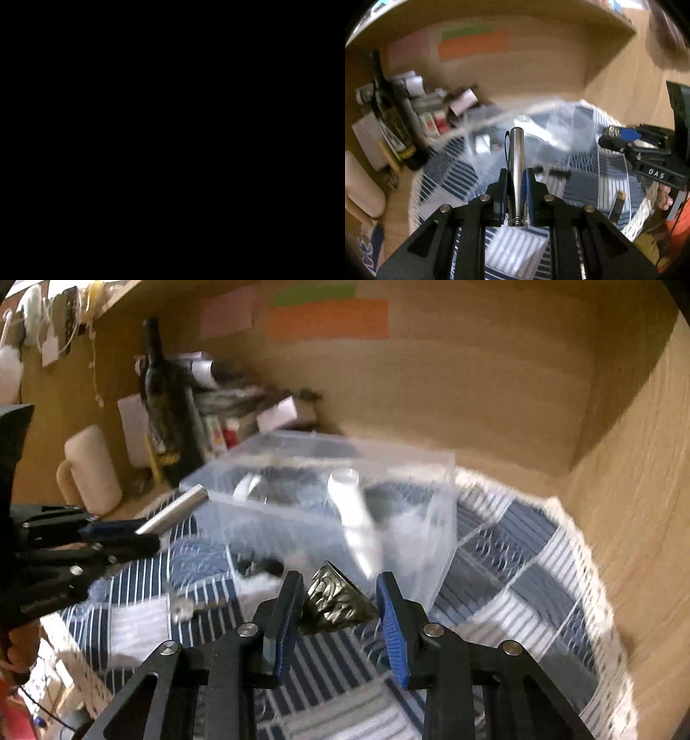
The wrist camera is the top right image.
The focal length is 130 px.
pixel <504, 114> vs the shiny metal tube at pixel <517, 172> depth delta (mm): 230
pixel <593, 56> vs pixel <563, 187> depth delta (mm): 146
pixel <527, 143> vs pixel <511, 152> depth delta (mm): 175
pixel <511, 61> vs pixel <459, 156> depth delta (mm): 75
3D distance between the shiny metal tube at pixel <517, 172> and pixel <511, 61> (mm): 344
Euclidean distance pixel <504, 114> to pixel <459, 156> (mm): 159
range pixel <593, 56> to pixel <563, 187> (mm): 464
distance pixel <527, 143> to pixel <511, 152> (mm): 177
